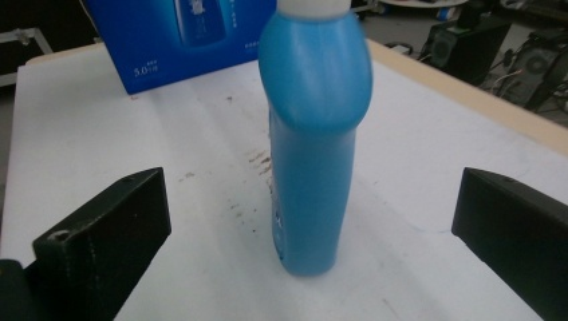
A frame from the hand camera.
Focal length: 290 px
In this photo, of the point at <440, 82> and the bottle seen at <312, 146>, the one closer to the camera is the bottle seen at <312, 146>.
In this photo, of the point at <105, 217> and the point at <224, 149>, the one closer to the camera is the point at <105, 217>.
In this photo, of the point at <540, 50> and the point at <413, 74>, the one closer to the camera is the point at <413, 74>.
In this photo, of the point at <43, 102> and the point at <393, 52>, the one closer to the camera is the point at <43, 102>.
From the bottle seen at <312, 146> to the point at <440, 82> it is 15.5in.
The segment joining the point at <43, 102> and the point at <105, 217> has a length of 18.3in.
